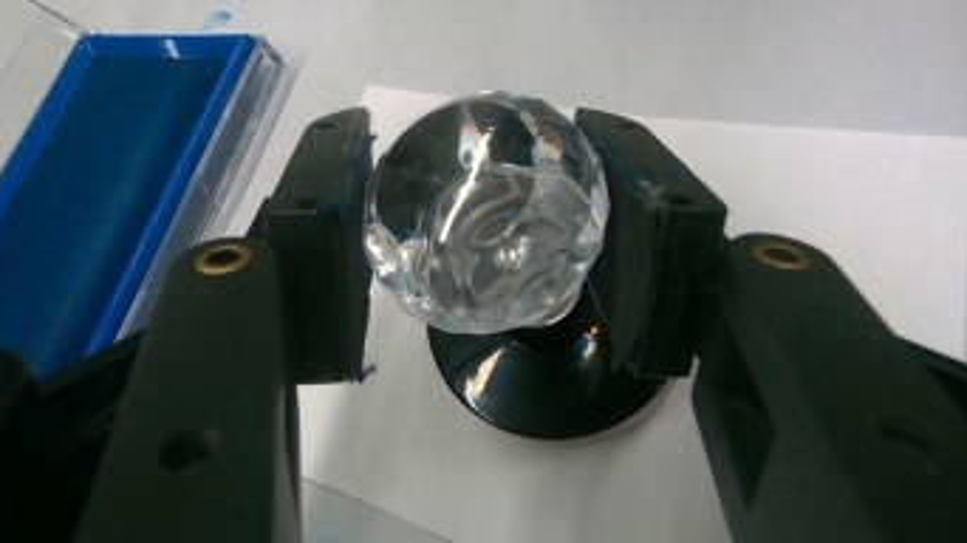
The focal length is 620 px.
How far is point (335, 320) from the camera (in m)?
0.073
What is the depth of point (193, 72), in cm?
19.9
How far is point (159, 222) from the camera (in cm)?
17.5
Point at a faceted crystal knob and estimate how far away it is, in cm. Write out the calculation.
Pixel: (487, 190)
Opposite edges: (366, 213), (606, 213)
Apparent size = 606 - 366 = 240 px
Actual size ~ 2.9 cm
Distance = focal length * actual size / apparent size = 620 * 2.9 / 240 = 7.5 cm
